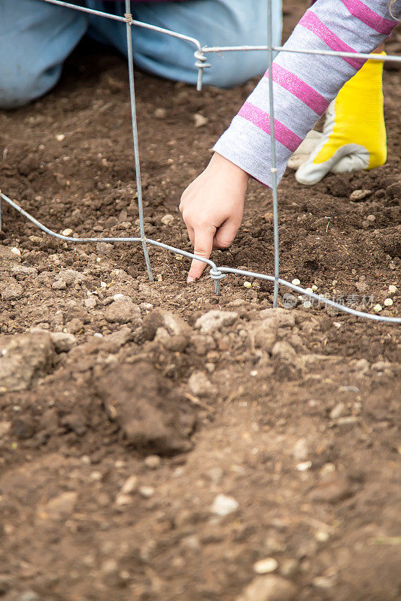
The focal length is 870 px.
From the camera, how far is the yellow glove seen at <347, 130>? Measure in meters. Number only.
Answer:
0.808
